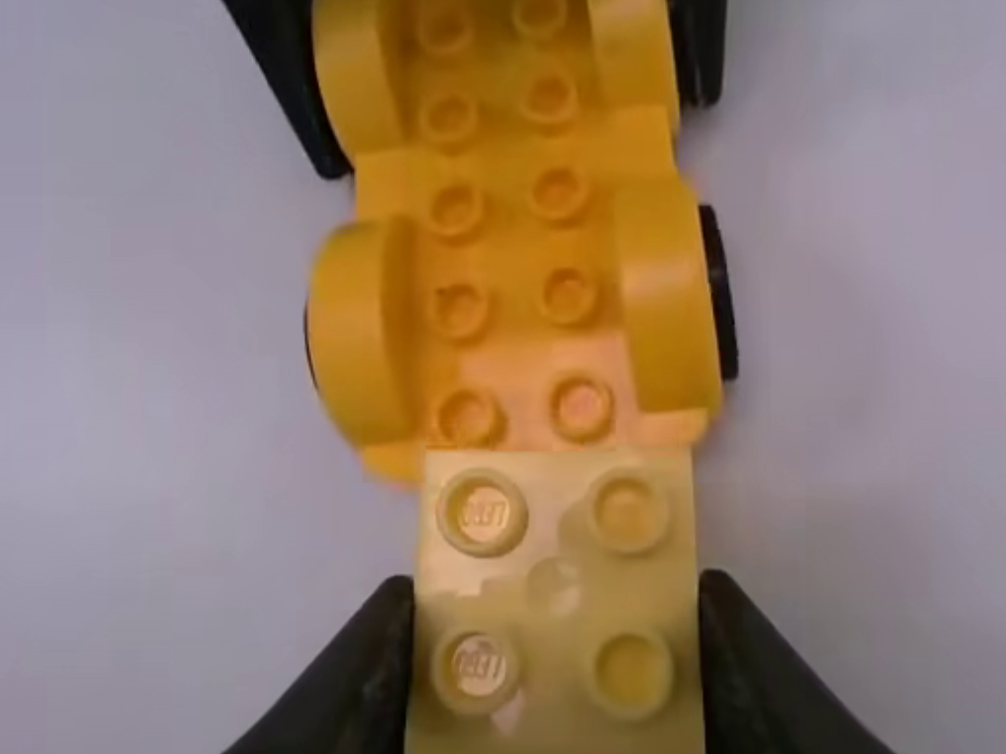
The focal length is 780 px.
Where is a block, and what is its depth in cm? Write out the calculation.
Location: (555, 669)
Opposite edges: (416, 624), (696, 624)
Span in pixels = 696 - 416 = 280 px
Actual span ~ 3.2 cm
Depth = focal length * actual span / span in pixels = 780 * 3.2 / 280 = 8.9 cm
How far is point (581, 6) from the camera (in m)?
0.118
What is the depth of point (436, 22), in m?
0.121
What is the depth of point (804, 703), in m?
0.063
